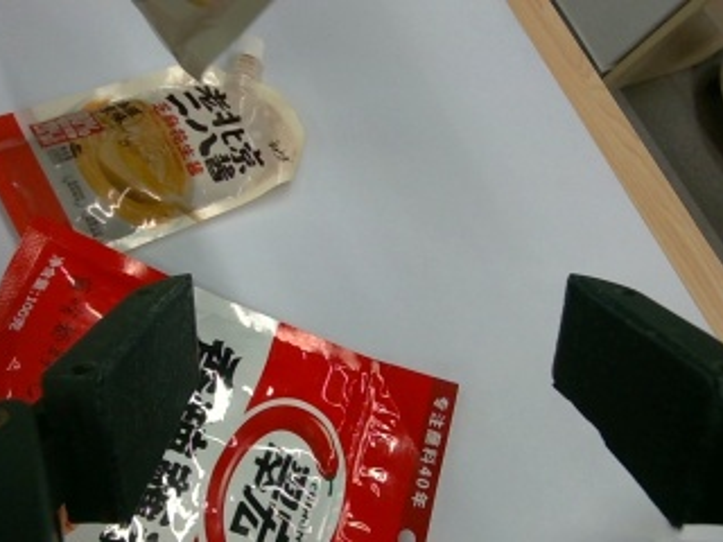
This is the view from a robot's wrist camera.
The distance from the camera to the red seasoning bag seen at (231, 441) is 22.4 cm.
In this image, the point at (405, 213) is behind the point at (446, 416) by roughly 5.7 cm.
Looking at the point at (136, 502) and the point at (53, 258), the one further back is the point at (53, 258).
The point at (7, 32) and the red seasoning bag seen at (231, 441) sit about 25.1 cm from each other.
Of the point at (690, 455) and the point at (7, 32), the one in front from the camera's view is the point at (690, 455).
The camera is separated from the point at (107, 357) by 6.4 cm.
